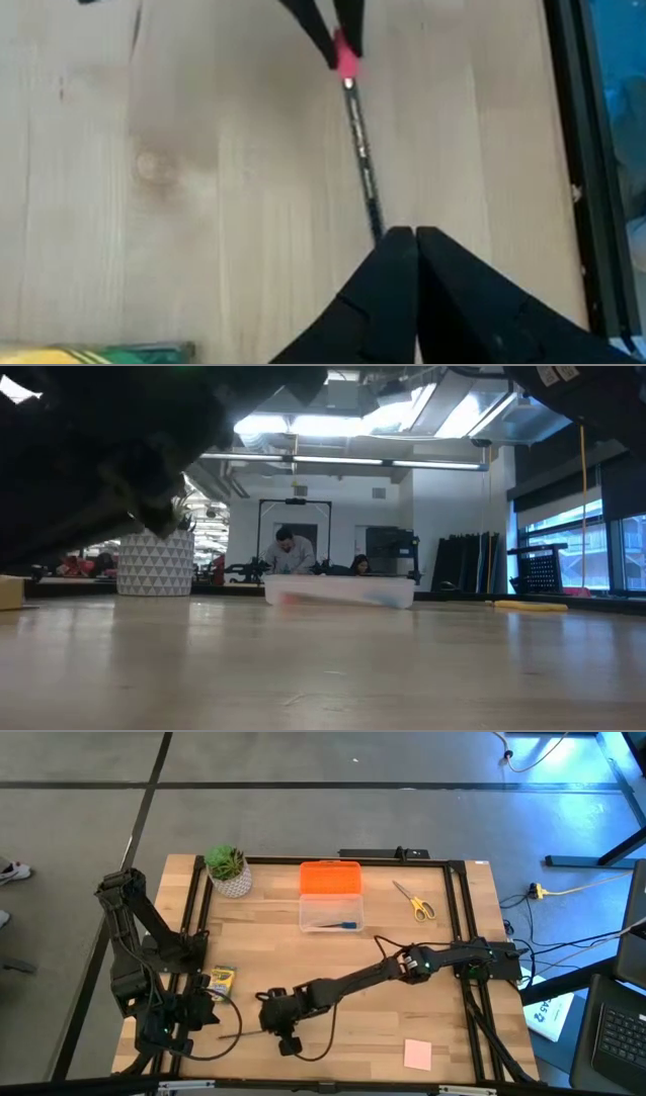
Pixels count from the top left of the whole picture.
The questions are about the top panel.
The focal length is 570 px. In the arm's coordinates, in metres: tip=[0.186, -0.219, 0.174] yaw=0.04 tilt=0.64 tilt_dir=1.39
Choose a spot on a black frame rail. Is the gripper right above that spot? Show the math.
Black frame rail: pixel (561, 68)
Where the gripper would land: (321, 298)
Gap right in the picture ~ 0.138 m
Gap up in the picture ~ 0.129 m
Picture right, in the arm's axes = (cos(yaw), sin(yaw)) = (cos(0.04), sin(0.04)) = (0.999, 0.040)
Picture up, in the arm's axes = (-sin(yaw), cos(yaw)) = (-0.040, 0.999)
Move = gap right * picture right + gap up * picture up = 0.138 * (0.999, 0.040) + 0.129 * (-0.040, 0.999) = (0.133, 0.134) m
New position = tip + move = (0.186, -0.219) + (0.133, 0.134) = (0.319, -0.085) m
Length of the move = sqrt(0.133**2 + 0.134**2) = 0.189 m
Lined up (within 0.02 m)? 0.189 >= 0.02, so no
